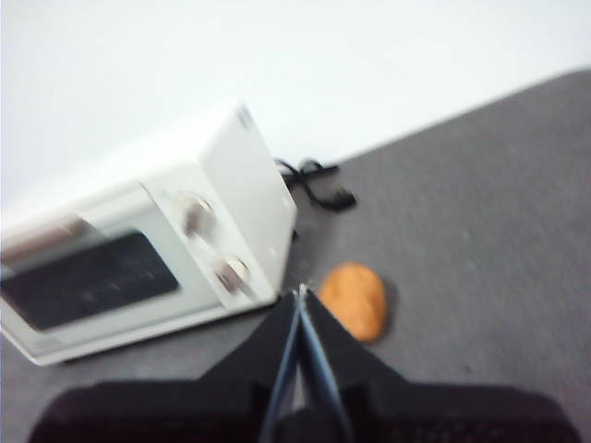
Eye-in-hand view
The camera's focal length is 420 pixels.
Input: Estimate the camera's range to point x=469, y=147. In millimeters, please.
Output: 634
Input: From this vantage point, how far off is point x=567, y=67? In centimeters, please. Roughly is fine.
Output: 72
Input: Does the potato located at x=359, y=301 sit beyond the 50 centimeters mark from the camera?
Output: No
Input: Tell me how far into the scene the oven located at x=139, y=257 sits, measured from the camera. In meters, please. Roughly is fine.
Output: 0.45
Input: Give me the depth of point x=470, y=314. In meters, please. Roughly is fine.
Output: 0.37
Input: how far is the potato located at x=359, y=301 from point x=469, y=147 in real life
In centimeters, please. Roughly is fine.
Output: 38
